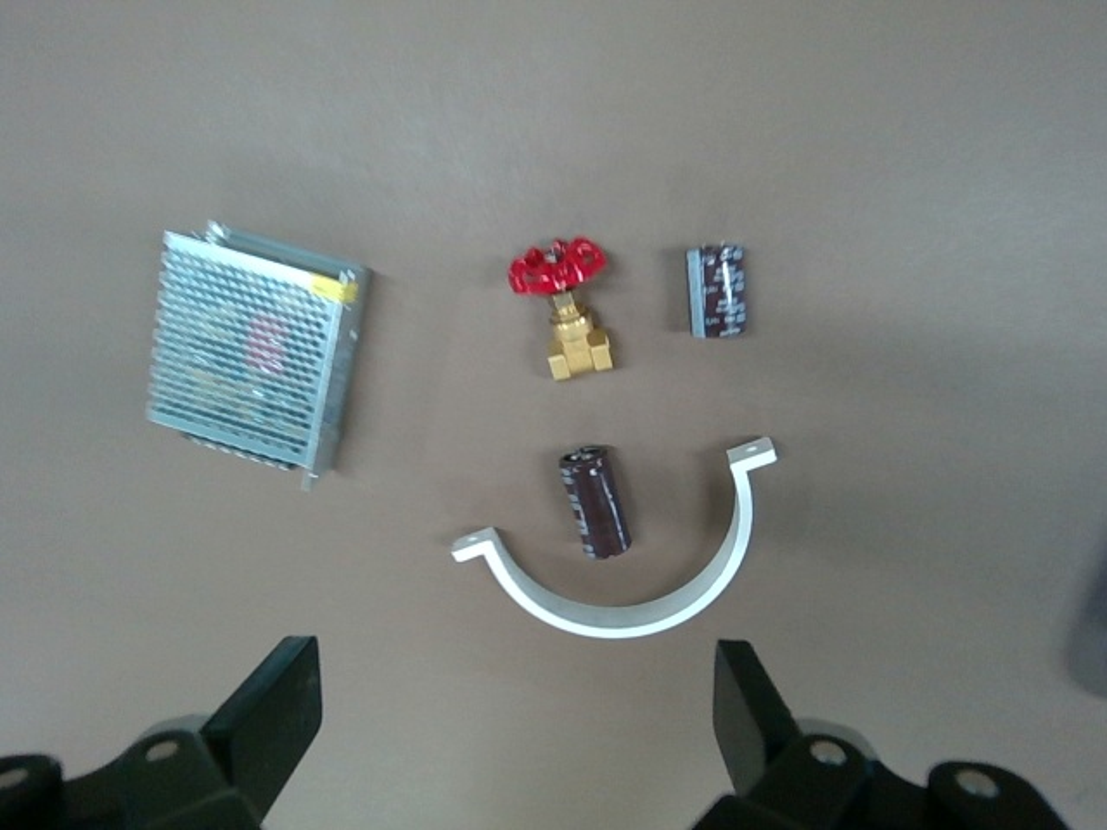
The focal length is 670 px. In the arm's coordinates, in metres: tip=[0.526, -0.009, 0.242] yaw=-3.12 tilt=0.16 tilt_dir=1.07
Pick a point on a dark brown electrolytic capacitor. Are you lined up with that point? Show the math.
Dark brown electrolytic capacitor: at (585, 467)
Where the gripper would land: (575, 431)
Offset right in the picture ~ 0.007 m
Offset up in the picture ~ -0.016 m
Picture right, in the arm's axes = (cos(yaw), sin(yaw)) = (cos(-3.12), sin(-3.12)) = (-1.000, -0.022)
Picture up, in the arm's axes = (-sin(yaw), cos(yaw)) = (0.022, -1.000)
Move = offset right * picture right + offset up * picture up = 0.007 * (-1.000, -0.022) + (-0.016) * (0.022, -1.000) = (-0.007, 0.016) m
New position = tip + move = (0.526, -0.009) + (-0.007, 0.016) = (0.519, 0.007) m
Length of the move = sqrt((-0.007)**2 + 0.016**2) = 0.017 m
Lined up (within 0.02 m)? 0.017 < 0.02, so yes
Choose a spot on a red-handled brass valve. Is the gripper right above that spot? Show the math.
Red-handled brass valve: at (547, 272)
Where the gripper would land: (575, 431)
Offset right in the picture ~ -0.010 m
Offset up in the picture ~ 0.094 m
Picture right, in the arm's axes = (cos(yaw), sin(yaw)) = (cos(-3.12), sin(-3.12)) = (-1.000, -0.022)
Picture up, in the arm's axes = (-sin(yaw), cos(yaw)) = (0.022, -1.000)
Move = offset right * picture right + offset up * picture up = -0.010 * (-1.000, -0.022) + 0.094 * (0.022, -1.000) = (0.012, -0.094) m
New position = tip + move = (0.526, -0.009) + (0.012, -0.094) = (0.538, -0.103) m
Length of the move = sqrt(0.012**2 + (-0.094)**2) = 0.095 m
Lined up (within 0.02 m)? 0.095 >= 0.02, so no
